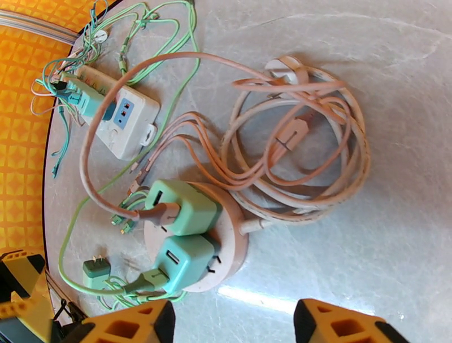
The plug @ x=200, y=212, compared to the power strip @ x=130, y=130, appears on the right side in the image.
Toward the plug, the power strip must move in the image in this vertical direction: down.
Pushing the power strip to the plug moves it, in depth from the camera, closer
